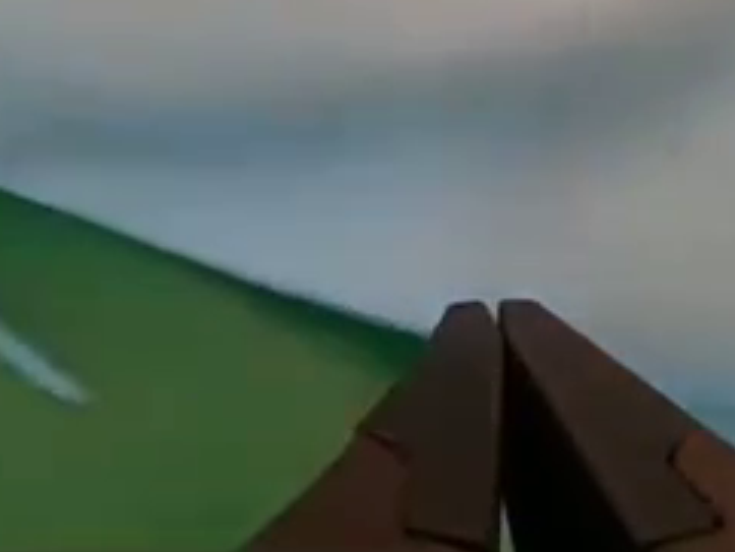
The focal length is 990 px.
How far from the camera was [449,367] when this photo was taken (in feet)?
0.286

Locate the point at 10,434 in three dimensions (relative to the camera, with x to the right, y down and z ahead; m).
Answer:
(-0.047, 0.021, 0.134)

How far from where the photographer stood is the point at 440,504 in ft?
0.214

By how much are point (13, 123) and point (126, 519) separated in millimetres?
57

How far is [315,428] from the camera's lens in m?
0.139

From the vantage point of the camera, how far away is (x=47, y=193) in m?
0.143

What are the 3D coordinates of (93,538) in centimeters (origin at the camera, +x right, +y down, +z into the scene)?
(-3.5, 3.3, 13.0)

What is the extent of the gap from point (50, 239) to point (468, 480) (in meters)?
0.093

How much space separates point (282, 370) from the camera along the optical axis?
0.141m

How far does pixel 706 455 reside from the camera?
7.1 cm

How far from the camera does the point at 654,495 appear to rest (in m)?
0.065

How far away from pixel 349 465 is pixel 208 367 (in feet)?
0.238

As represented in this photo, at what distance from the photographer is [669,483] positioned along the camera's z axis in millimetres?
67

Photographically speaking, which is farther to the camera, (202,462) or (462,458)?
(202,462)

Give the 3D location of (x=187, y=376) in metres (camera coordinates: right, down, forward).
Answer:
(-0.025, 0.014, 0.139)

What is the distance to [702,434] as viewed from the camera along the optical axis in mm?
74

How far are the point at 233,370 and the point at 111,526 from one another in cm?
2.5

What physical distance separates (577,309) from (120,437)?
0.067 metres

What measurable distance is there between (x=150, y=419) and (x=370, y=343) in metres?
0.032
